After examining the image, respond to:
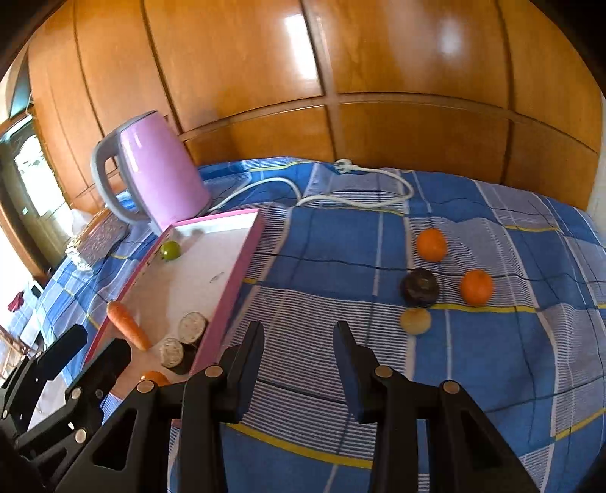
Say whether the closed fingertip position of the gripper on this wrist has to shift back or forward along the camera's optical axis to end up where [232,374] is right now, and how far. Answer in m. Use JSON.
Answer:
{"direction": "back", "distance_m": 0.055}

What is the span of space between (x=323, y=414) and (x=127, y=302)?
0.290 m

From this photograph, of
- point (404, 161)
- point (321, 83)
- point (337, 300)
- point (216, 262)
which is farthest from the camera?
point (404, 161)

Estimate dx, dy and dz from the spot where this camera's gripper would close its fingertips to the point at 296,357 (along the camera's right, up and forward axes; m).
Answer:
(-0.002, -0.044, 0.063)

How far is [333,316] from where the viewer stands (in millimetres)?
218

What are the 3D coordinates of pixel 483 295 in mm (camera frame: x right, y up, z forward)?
(178, -30, 169)

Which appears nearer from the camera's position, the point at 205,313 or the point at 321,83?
the point at 205,313

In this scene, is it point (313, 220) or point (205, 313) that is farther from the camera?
point (313, 220)

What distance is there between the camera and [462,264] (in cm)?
22.3

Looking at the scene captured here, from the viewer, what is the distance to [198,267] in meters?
0.303

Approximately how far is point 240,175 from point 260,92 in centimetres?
19.6

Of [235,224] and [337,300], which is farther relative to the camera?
[235,224]

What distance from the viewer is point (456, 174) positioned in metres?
0.372

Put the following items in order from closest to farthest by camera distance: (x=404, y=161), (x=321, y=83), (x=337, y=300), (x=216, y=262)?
(x=337, y=300)
(x=216, y=262)
(x=321, y=83)
(x=404, y=161)

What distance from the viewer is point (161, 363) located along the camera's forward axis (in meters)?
0.175

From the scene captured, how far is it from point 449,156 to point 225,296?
46.7 cm

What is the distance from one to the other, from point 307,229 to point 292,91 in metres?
0.291

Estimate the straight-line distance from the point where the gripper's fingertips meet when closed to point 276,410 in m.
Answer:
0.086

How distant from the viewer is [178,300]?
10.41 inches

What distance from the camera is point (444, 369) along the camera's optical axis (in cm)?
15.2

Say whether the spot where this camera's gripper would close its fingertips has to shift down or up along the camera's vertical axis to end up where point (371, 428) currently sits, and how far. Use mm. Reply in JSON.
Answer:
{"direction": "down", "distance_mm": 84}

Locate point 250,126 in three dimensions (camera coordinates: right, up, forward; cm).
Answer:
(-10.2, 29.7, 43.1)

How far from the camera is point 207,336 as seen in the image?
0.185 meters

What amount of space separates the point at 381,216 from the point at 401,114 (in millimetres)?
226

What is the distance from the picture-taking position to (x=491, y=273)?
202 millimetres

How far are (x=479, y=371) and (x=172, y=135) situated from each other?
529 millimetres

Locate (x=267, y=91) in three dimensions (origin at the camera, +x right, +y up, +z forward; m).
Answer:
(-0.061, 0.344, 0.367)
